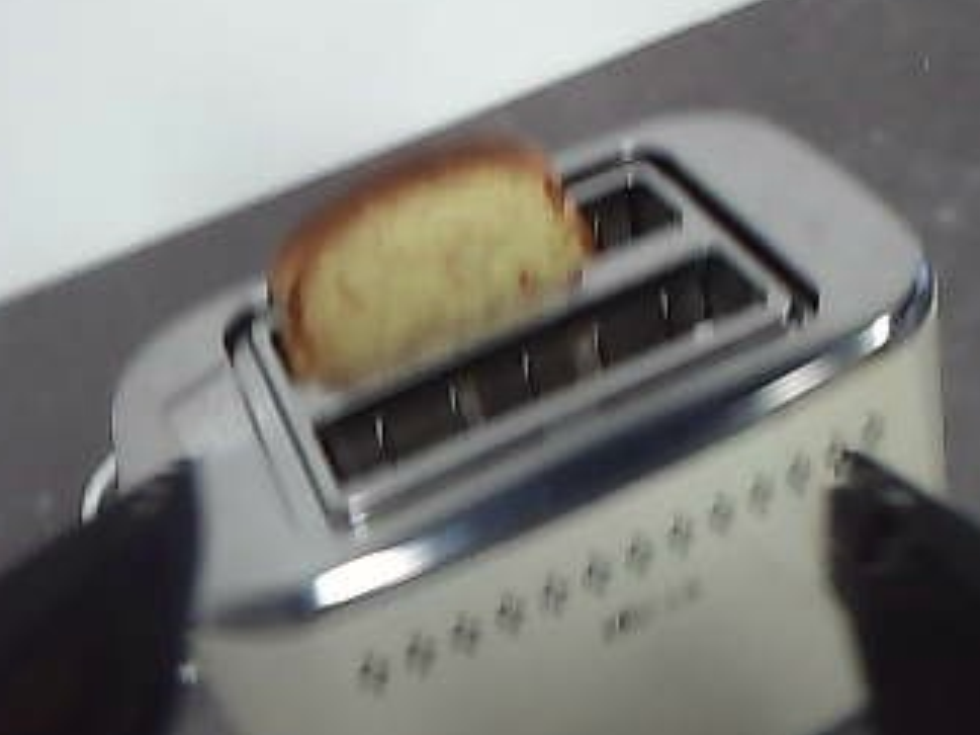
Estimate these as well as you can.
> Moving forward 29cm along where it's aimed, does the hand stay short of the toaster at (587, 712)?
(a) Yes (b) No
(b) No
> Should the end effector go left or right so it's aligned with the toaster at (587, 712)?
(a) left (b) right
(b) right
> Up or down, and how much, to bring the fingers in line with the toaster at (587, 712) in the wrist camera picture?
(a) down: 21.2cm (b) up: 21.2cm
(a) down: 21.2cm
